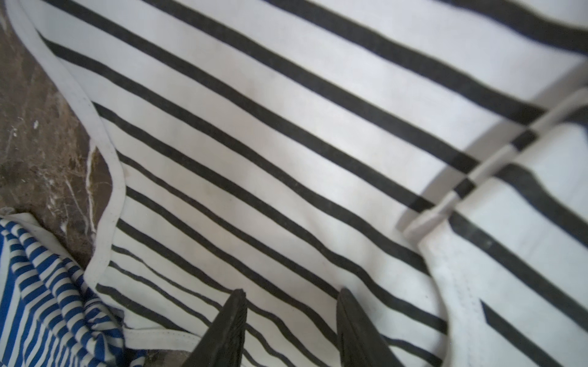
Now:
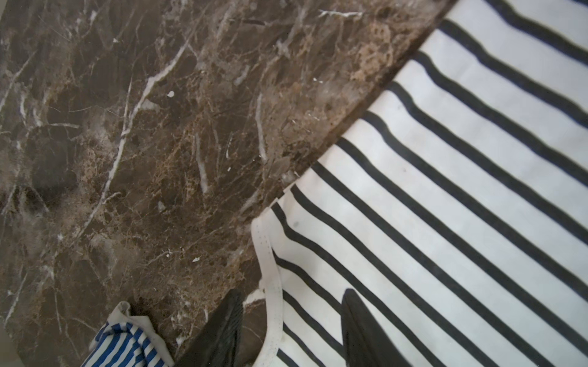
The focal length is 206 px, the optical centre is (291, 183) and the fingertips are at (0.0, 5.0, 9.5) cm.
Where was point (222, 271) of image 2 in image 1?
[59, 125]
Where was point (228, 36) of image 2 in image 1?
out of view
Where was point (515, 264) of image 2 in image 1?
out of view
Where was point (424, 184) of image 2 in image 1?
out of view
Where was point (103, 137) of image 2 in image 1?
out of view
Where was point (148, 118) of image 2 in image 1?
out of view
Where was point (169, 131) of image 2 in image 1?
out of view
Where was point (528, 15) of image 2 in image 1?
out of view
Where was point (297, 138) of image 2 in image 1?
out of view
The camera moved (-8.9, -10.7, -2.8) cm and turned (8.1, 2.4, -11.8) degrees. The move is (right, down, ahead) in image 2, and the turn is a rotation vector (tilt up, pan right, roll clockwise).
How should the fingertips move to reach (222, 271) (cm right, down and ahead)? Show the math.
Match in image 1: (59, 125)
Lens distortion: small
Corrected for the turn = (59, 125) rotated by (-8.1, -2.4, 11.8) degrees = (64, 107)
Disparity in y = 107 - 271 = -164 px
Pixels from centre = 107 - 183 = -76 px
Depth = (focal length * move down - pixels from centre * move ahead) / disparity = (206 * (-10.7) - (-76) * (-2.8)) / (-164) = (-2204.2 - 212.8) / (-164) = -2417 / (-164) = 14.7 cm
Right of the camera ~ -4.9 cm
Down from the camera ~ 5.9 cm
From the fingertips = (right, down, depth) - fingertips = (-4.9, 5.9, 14.7) - (0.0, 5.0, 9.5) = (-4.9, 0.9, 5.2) cm
Is that point where the fingertips would close? no
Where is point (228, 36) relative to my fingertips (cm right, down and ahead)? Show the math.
Match in image 1: out of view, so can't triangulate
Depth ~ 14.0 cm
Right of the camera ~ -4.3 cm
Down from the camera ~ -9.4 cm
From the fingertips = (right, down, depth) - fingertips = (-4.3, -9.4, 14.0) - (0.0, 5.0, 9.5) = (-4.3, -14.4, 4.5) cm
Is that point where the fingertips would close? no
